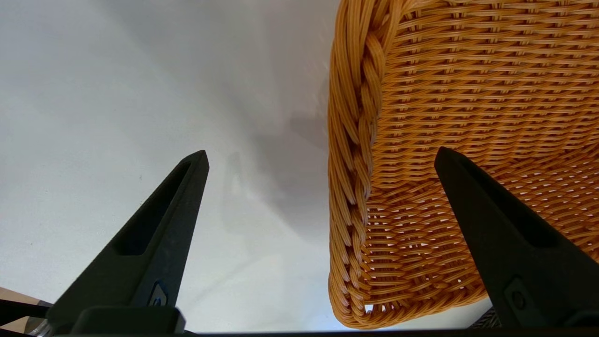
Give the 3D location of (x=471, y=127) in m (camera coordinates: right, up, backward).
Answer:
(0.114, 0.031, -0.204)

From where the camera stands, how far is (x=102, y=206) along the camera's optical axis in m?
0.187

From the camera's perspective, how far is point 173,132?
0.170m

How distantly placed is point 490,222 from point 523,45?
14.8 cm

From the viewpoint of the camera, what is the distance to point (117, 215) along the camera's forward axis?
19.3 centimetres

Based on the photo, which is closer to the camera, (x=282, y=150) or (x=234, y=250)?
(x=282, y=150)

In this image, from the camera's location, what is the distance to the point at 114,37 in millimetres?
136

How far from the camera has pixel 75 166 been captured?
16.8 centimetres

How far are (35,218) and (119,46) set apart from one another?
123mm

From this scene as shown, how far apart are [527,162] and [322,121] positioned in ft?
0.563

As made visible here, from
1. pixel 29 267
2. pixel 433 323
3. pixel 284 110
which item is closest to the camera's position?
pixel 284 110

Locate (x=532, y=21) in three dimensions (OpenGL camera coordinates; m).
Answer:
(0.130, 0.086, -0.171)

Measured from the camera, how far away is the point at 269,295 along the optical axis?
0.290m

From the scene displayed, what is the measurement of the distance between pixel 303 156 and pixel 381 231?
0.072 metres

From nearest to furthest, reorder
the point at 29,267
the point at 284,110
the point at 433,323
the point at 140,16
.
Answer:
the point at 140,16
the point at 284,110
the point at 29,267
the point at 433,323

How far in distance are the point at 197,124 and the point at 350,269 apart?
114 mm

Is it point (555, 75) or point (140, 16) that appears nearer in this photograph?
point (140, 16)

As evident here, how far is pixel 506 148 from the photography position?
0.223 meters

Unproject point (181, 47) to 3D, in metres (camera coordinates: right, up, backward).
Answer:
(-0.059, 0.061, -0.146)

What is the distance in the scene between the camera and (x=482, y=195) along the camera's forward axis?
9.3cm

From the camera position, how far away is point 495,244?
86 millimetres

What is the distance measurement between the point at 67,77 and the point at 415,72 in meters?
0.179

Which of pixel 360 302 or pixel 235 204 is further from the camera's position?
pixel 235 204
